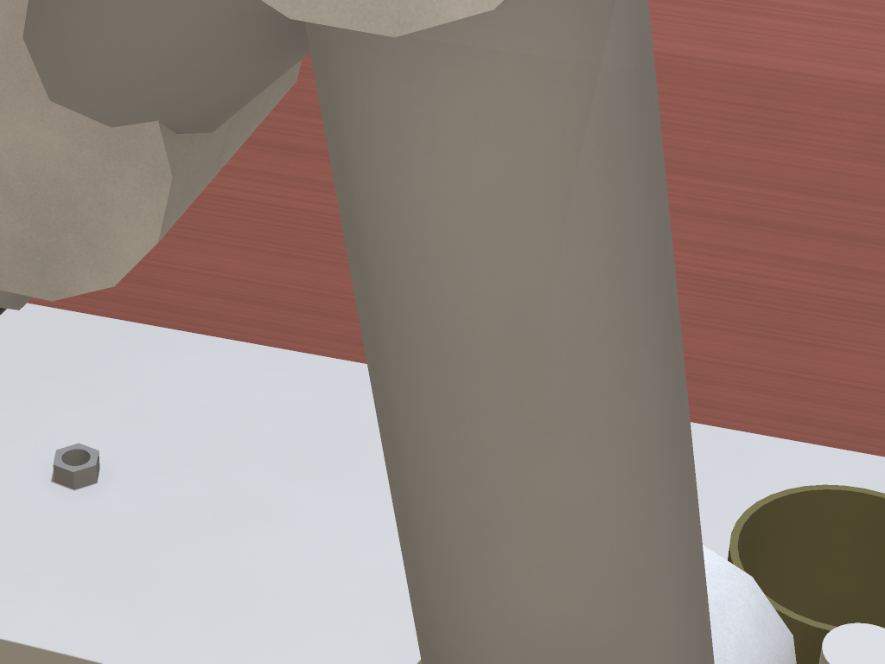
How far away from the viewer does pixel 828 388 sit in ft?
3.879

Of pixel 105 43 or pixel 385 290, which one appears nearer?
pixel 385 290

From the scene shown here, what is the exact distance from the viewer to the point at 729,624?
61.9 cm

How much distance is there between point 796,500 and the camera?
84.2 cm

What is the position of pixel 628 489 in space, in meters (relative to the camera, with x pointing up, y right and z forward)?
(-0.038, 0.045, 0.535)

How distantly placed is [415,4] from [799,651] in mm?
402

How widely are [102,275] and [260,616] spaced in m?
0.303

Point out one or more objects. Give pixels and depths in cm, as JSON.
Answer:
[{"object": "nut", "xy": [76, 466], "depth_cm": 98.4}]

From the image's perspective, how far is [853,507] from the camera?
846mm

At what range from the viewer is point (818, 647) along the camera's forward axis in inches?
30.64

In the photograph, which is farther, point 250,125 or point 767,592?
point 767,592

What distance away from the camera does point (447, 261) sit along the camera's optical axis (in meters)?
0.499

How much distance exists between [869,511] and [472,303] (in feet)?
1.257

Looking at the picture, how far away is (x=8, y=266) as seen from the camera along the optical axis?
65.6 centimetres

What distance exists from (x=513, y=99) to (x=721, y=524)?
1.747 feet

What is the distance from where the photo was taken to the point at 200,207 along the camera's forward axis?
122.9 cm

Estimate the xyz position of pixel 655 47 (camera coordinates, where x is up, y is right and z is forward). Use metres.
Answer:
(0.143, 0.107, 1.105)

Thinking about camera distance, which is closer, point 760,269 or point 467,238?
point 467,238
